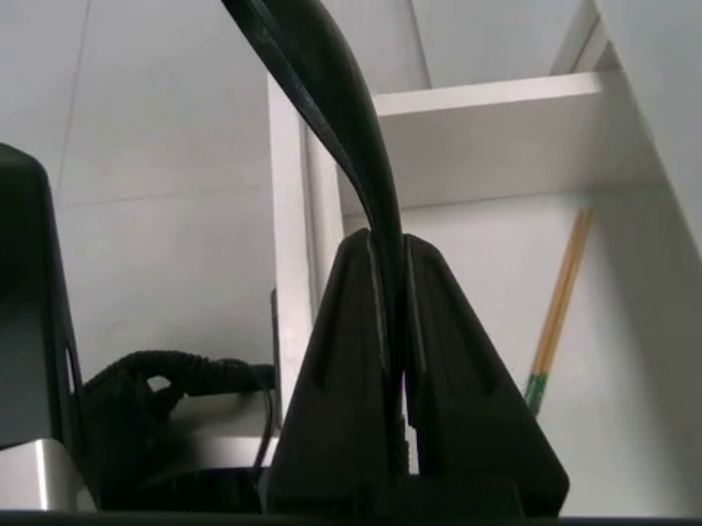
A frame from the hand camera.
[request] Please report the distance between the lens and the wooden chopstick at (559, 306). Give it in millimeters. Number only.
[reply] 415
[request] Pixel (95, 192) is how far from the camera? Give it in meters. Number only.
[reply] 0.916
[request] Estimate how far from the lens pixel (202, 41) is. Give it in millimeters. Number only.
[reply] 1030
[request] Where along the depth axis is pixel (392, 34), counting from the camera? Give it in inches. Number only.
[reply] 34.9
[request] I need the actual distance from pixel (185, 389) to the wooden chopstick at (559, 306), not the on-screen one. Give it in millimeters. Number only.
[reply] 398
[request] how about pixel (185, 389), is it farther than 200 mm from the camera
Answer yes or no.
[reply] Yes
